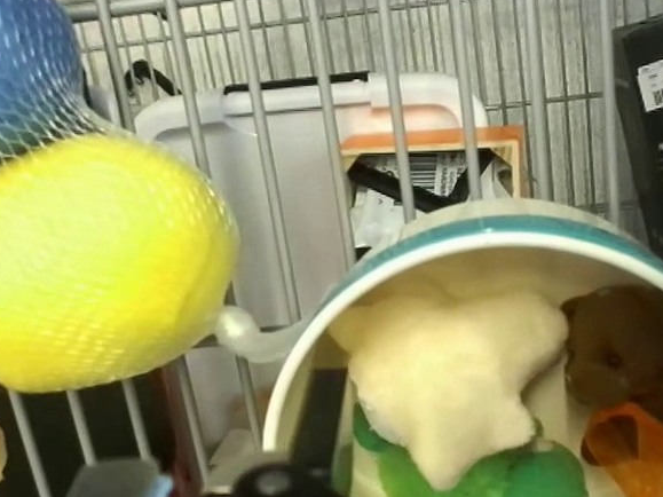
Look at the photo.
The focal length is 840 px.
The brown toy near <642, 361> or pixel <426, 157>: which one is farther away from the camera? Tell me briefly.
Of the brown toy near <642, 361> and pixel <426, 157>, the camera is farther from pixel <426, 157>.
Quick one: depth of the star near <455, 378>? A rough figure will do. Tell me briefly.
The star near <455, 378> lies at roughly 22cm from the camera.
please estimate depth for the orange strip near <645, 474>
A rough figure will do. Tell me briefly.
The distance from the camera to the orange strip near <645, 474> is 22cm.
Report the depth value at pixel <301, 463>. A rough figure will do. Tell me briefly.
The camera is separated from pixel <301, 463> by 12cm.
